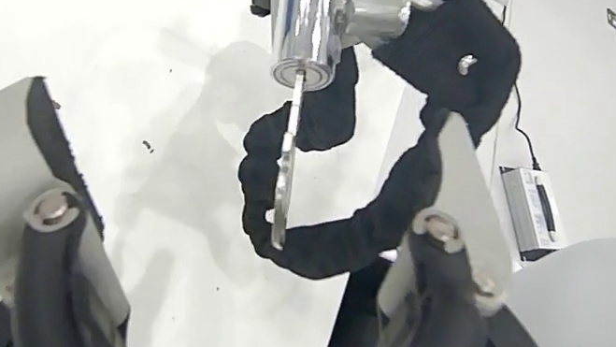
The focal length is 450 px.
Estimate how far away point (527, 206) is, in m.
1.281
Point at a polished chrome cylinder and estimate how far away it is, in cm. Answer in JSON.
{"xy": [308, 45], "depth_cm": 12.6}
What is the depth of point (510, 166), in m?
1.402
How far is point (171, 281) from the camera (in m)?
0.335
